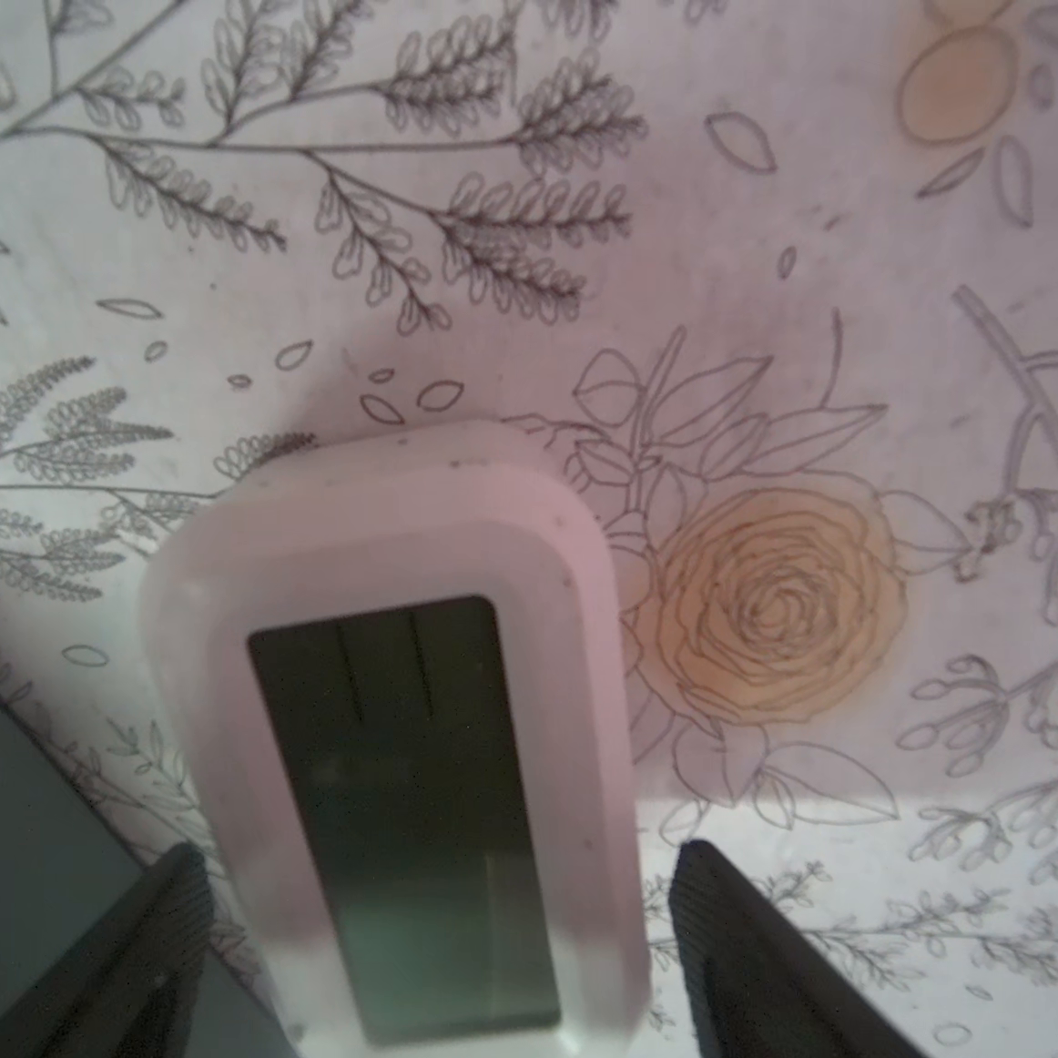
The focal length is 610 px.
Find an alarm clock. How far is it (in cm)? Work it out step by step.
Position in the image: (381, 635)
Edges: (205, 812), (627, 736)
Size in the image = √((627 − 205)² + (812 − 736)²) = 429 px
Real size ≈ 5.3 cm
Depth = focal length × real size ÷ size in the image = 610 × 5.3 ÷ 429 = 7.5 cm
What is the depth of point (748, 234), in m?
0.080
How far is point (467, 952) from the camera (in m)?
0.085
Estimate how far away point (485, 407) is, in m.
0.089
